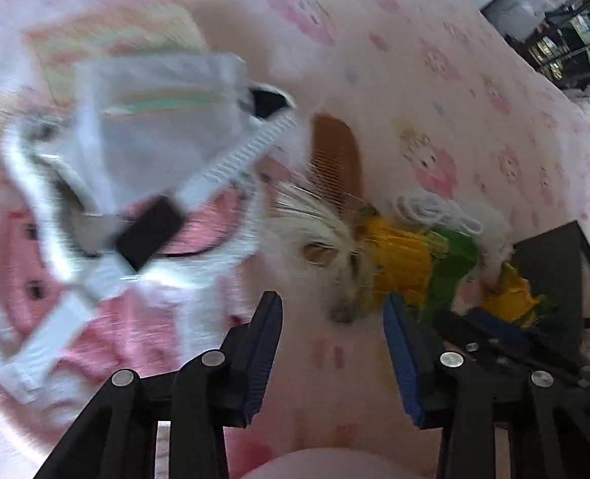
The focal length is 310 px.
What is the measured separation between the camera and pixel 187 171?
0.158 meters

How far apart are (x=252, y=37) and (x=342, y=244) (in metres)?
0.190

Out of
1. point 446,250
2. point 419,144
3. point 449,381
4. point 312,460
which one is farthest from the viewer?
point 419,144

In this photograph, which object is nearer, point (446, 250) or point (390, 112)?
point (446, 250)

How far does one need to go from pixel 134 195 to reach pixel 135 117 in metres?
0.037

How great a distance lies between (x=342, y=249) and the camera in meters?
0.209

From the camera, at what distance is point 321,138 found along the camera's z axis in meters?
0.227

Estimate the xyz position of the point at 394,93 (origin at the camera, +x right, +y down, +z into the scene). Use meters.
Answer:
(0.105, -0.159, 0.299)

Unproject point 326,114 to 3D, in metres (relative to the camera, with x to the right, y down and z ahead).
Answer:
(0.024, -0.100, 0.237)

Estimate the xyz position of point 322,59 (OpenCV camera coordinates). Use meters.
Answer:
(0.023, -0.170, 0.259)

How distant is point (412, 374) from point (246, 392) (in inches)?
1.70

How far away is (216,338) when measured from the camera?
0.510 feet

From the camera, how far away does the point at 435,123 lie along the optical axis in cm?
32.0

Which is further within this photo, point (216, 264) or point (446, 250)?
point (446, 250)

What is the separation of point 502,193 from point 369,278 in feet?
0.929

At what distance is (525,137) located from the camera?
0.439 metres

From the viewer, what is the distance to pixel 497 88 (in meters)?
0.453

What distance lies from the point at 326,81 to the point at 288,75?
3.9cm

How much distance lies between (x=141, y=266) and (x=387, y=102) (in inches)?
10.75

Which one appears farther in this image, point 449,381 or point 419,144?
point 419,144

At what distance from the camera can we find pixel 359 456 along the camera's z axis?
0.176 metres

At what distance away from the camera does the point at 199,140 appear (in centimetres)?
16.1

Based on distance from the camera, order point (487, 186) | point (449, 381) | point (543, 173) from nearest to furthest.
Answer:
point (449, 381) < point (487, 186) < point (543, 173)
